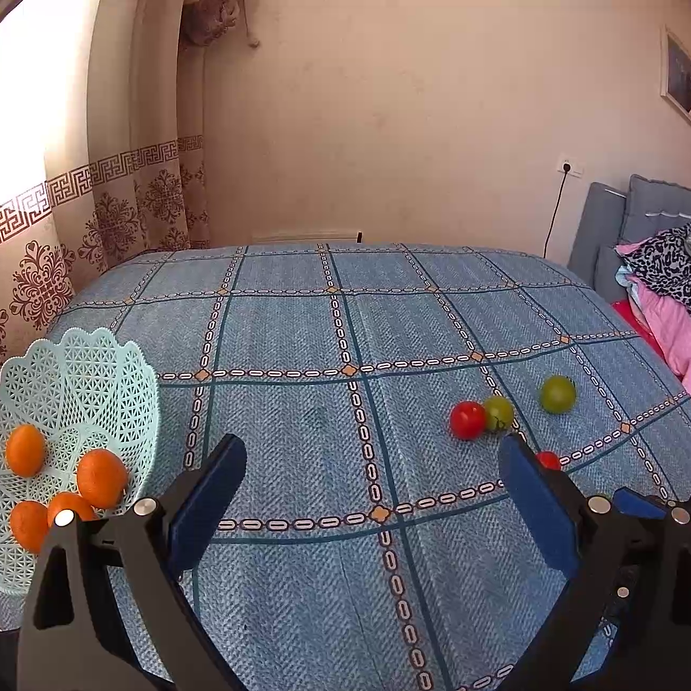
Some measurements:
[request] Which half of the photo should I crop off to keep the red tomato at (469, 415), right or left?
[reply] left
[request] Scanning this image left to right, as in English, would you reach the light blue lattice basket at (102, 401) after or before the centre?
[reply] before
